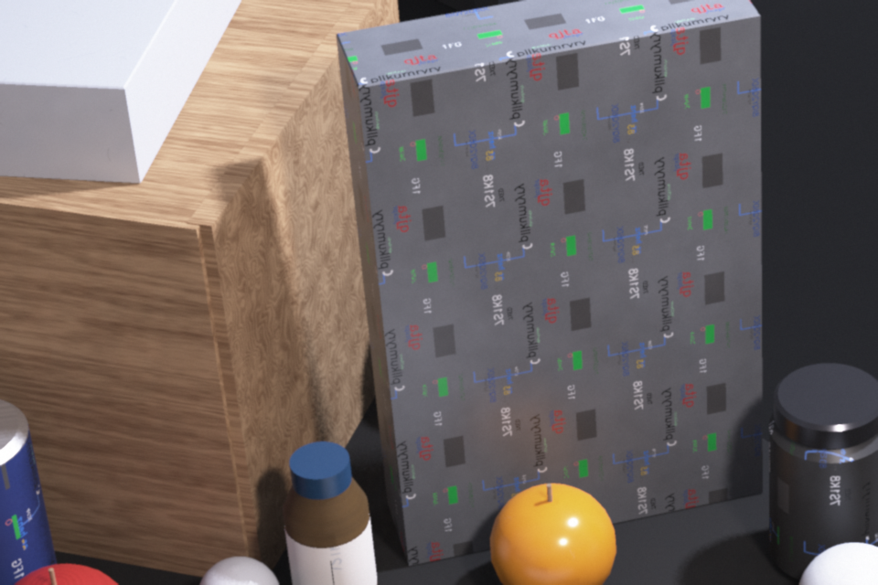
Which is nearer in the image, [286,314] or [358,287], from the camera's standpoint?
[286,314]

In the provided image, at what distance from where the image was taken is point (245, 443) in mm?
1324

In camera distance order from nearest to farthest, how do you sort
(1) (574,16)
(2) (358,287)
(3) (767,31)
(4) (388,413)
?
(1) (574,16), (4) (388,413), (2) (358,287), (3) (767,31)

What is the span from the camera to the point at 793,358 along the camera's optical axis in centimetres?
276.1

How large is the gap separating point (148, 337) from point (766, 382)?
59.62 inches

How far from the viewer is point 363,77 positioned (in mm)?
1218

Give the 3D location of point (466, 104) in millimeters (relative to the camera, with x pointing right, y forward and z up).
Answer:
(13, 1230, 88)

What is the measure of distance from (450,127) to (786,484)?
0.831 ft

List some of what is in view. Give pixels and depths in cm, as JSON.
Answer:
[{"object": "bottle", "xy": [327, 520], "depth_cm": 130.0}, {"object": "box", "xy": [560, 257], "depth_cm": 129.0}]

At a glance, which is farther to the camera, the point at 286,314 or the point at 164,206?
the point at 286,314

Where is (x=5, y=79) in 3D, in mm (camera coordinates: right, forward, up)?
(-209, 1268, 103)

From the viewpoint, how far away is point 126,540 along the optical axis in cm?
138.7

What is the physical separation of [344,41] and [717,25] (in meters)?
0.177

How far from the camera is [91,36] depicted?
1.297 meters

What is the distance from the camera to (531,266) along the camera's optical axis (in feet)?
4.230

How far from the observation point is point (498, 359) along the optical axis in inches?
51.82

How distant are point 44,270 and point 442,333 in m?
0.199

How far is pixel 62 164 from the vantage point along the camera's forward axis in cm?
128.7
